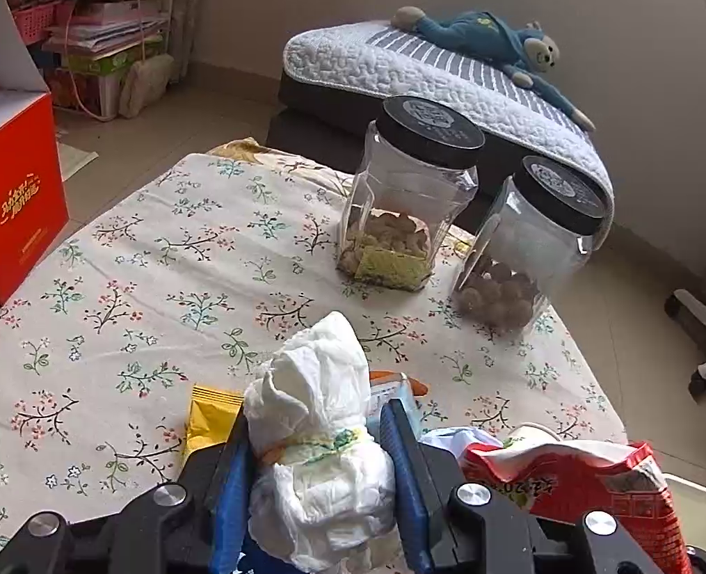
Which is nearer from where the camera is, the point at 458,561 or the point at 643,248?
the point at 458,561

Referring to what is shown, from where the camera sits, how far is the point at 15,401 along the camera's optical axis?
23.3cm

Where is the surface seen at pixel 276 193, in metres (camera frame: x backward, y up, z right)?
(-0.465, 0.104, -0.084)

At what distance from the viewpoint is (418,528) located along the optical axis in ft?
0.23

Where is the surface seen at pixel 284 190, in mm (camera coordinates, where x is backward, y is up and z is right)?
(-470, 109, -75)

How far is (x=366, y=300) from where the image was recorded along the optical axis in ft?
1.31

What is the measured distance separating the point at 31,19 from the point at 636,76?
5.364 feet

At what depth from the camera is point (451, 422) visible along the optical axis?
1.091ft

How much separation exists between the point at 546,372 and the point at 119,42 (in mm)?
1155

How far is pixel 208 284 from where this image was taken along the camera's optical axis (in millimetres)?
364

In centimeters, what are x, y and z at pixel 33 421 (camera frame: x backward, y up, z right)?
(-22.9, -9.3, -22.3)

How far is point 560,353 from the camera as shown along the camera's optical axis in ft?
1.42

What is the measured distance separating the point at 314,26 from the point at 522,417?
1153 mm

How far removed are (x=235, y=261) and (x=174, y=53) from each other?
1074mm

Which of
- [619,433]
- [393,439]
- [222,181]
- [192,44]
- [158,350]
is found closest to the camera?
[393,439]

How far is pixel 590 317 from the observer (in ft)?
3.10

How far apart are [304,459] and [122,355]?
0.851 ft

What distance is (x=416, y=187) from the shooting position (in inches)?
13.27

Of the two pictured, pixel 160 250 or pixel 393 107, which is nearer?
pixel 393 107

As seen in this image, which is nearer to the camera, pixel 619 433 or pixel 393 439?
pixel 393 439

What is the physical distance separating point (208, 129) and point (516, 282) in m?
0.97

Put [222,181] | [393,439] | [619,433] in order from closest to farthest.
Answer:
[393,439], [619,433], [222,181]

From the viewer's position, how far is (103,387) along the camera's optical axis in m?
0.27
